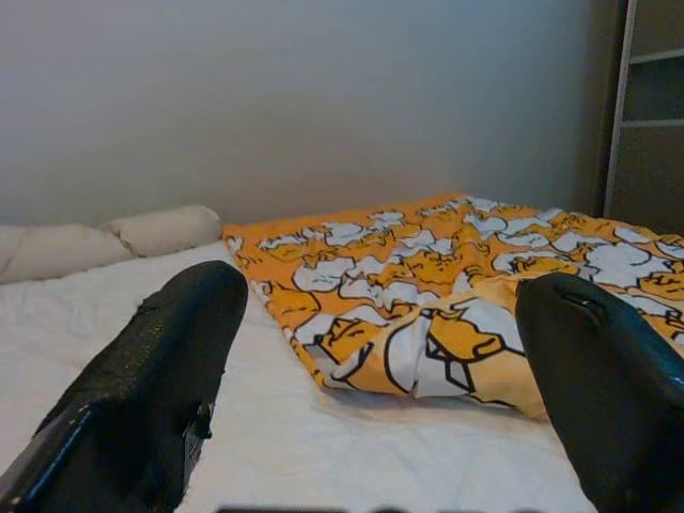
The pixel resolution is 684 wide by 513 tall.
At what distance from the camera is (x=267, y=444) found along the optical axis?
18.38 inches

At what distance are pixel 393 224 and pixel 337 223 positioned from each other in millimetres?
173

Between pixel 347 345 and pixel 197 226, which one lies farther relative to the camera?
pixel 197 226

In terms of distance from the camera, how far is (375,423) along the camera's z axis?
47.8cm

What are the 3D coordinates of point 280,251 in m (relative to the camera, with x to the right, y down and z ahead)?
(-0.158, -0.011, 1.063)

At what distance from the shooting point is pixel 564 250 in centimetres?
90.0

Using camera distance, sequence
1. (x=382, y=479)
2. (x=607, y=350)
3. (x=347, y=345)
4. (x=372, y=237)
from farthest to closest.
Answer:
1. (x=372, y=237)
2. (x=347, y=345)
3. (x=382, y=479)
4. (x=607, y=350)

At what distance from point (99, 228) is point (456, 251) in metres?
0.94

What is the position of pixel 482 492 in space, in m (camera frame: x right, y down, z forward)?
(0.122, 0.209, 0.384)

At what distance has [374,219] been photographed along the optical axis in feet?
4.25

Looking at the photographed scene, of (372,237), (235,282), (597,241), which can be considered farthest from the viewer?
(372,237)

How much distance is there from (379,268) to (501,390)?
455 millimetres

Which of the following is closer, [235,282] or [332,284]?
[235,282]

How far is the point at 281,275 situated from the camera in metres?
0.91

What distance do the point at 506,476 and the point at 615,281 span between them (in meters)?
0.49

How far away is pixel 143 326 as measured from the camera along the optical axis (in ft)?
0.23

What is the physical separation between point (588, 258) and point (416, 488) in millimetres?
644

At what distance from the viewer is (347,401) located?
517mm

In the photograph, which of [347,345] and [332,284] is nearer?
[347,345]

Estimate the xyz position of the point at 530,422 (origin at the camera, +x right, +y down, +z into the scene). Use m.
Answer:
(0.194, 0.174, 0.454)

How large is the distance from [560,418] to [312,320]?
627mm

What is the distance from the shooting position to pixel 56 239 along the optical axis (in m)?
1.09

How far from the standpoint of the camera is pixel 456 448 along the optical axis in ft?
1.42
